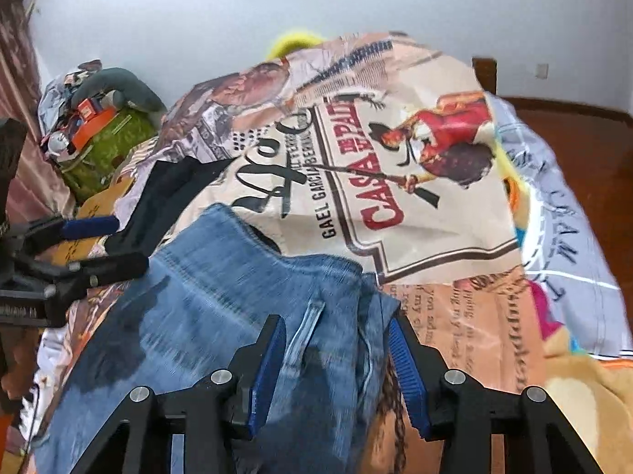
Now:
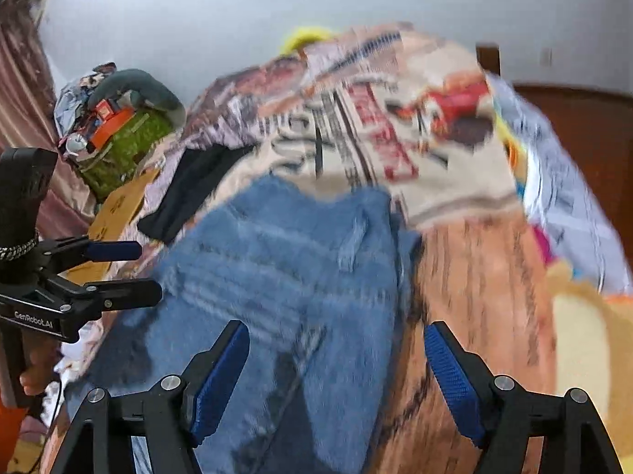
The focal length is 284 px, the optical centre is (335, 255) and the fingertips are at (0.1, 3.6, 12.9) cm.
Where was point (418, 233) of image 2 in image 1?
[397, 298]
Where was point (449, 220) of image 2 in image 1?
[436, 278]
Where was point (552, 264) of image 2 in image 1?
[551, 334]
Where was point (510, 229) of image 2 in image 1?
[505, 285]
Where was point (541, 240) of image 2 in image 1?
[539, 301]
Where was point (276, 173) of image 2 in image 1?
[236, 209]
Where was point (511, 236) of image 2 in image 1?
[506, 294]
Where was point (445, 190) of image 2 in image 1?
[433, 238]
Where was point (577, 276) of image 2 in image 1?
[576, 345]
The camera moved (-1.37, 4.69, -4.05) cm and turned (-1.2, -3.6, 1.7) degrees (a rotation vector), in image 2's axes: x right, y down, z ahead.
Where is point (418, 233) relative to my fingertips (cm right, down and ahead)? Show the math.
Match in image 1: (397, 298)
Lens distortion: small
Without the rotation = (397, 298) rotated by (1.2, 3.6, -1.7) degrees = (417, 290)
Parallax in y = 290 − 233 = 57 px
Pixels from centre = 290 − 255 = 35 px
Depth = (focal length × move down − pixels from centre × move ahead) / parallax = (284 × 4.69 − 35 × (-4.05)) / 57 = (1331.96 − (-141.75)) / 57 = 1473.71 / 57 = 25.9 cm
Right of the camera ≈ 7.7 cm
Down from the camera ≈ -2.1 cm
From the fingertips = (right, down, depth) − fingertips = (7.7, -2.1, 25.9) − (0.1, 3.6, 12.9) = (7.6, -5.7, 13.0) cm
If I closed now, would that point be between the fingertips? no
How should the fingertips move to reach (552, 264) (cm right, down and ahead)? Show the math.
Match in image 1: (551, 334)
Lens distortion: too large to triangulate
Depth ≈ 20.4 cm
Right of the camera ≈ 19.9 cm
Down from the camera ≈ 0.8 cm
From the fingertips = (right, down, depth) − fingertips = (19.9, 0.8, 20.4) − (0.1, 3.6, 12.9) = (19.8, -2.8, 7.5) cm
If I closed now, would that point be between the fingertips? no
